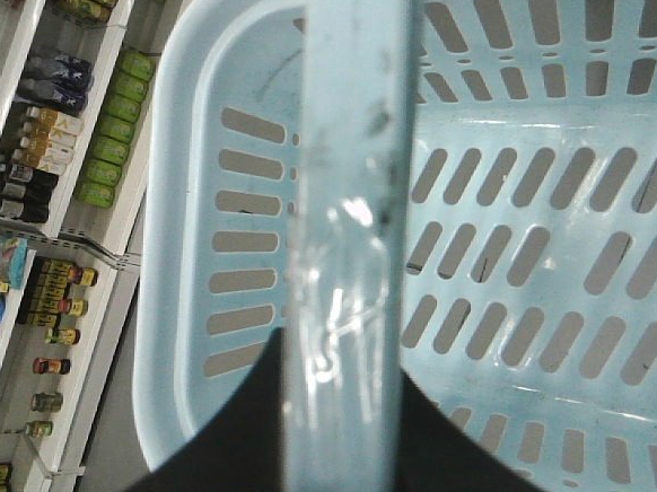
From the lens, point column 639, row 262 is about 0.268 metres away.
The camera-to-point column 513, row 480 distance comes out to 0.074 metres.
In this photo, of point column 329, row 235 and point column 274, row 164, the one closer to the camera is point column 329, row 235.
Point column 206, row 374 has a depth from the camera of 0.247 metres.
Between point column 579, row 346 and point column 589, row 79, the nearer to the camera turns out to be point column 589, row 79.
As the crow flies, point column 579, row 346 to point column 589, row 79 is 0.128 metres.
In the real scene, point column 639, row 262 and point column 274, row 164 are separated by 0.178 metres, point to point.
